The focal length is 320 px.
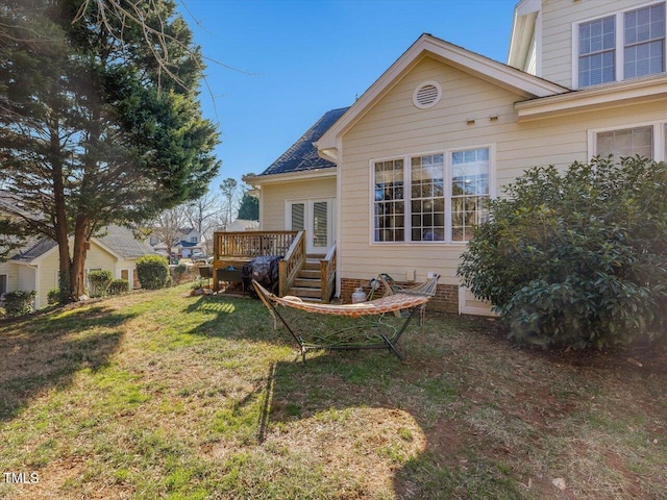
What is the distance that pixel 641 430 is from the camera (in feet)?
9.00

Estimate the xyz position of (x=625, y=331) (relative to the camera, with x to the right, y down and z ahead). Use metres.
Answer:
(3.43, 0.96, 3.81)

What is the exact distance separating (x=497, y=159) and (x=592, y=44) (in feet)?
11.5

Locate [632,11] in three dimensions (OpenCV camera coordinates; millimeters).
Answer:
(6135, -4893, 6672)

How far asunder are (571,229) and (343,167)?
5259mm

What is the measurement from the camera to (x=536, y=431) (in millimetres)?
2721

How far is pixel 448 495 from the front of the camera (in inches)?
80.6

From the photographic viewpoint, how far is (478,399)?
3.25 meters

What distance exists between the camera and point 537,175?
5.06 m

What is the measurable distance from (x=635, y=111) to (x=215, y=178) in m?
10.8

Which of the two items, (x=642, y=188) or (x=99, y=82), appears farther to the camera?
(x=99, y=82)

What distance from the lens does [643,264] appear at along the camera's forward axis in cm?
372

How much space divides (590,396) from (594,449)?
3.39ft

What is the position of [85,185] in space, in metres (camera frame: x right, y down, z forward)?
(-6.42, -1.66, 8.42)

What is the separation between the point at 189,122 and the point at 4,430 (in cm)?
841

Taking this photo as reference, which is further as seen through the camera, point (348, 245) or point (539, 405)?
point (348, 245)

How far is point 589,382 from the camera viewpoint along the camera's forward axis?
11.8 ft

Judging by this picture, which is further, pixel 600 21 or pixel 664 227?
pixel 600 21

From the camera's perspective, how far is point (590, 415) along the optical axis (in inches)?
117

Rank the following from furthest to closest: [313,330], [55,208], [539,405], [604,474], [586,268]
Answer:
[55,208], [313,330], [586,268], [539,405], [604,474]

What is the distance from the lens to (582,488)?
2113mm

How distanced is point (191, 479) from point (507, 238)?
4.47 metres

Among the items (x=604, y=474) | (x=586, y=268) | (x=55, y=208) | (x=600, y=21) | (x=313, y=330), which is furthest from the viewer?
(x=55, y=208)
